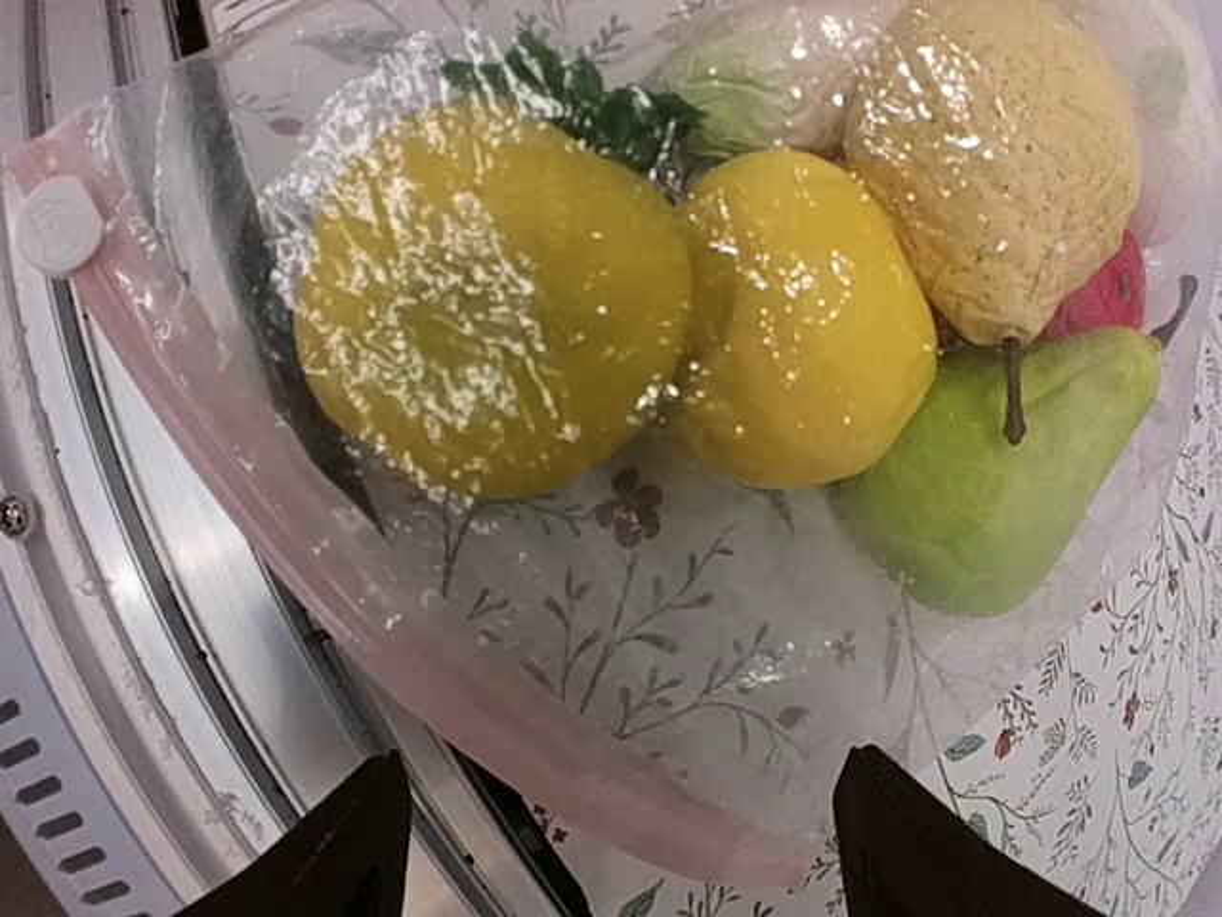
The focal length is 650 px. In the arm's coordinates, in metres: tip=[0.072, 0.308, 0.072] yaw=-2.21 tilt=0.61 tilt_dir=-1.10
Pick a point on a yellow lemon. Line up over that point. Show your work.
Yellow lemon: at (812, 323)
Spot straight below the gripper: (545, 694)
Offset right in the picture ≈ 0.035 m
Offset up in the picture ≈ 0.076 m
Picture right, in the arm's axes = (cos(yaw), sin(yaw)) = (cos(-2.21), sin(-2.21)) = (-0.597, -0.803)
Picture up, in the arm's axes = (-sin(yaw), cos(yaw)) = (0.803, -0.597)
Move = offset right × picture right + offset up × picture up = 0.035 × (-0.597, -0.803) + 0.076 × (0.803, -0.597) = (0.040, -0.073) m
Goal = tip + move = (0.072, 0.308) + (0.040, -0.073) = (0.112, 0.235) m
Distance to move = √(0.040² + (-0.073)²) = 0.083 m
Lined up before the move (within 0.02 m)? 0.083 ≥ 0.02, so no
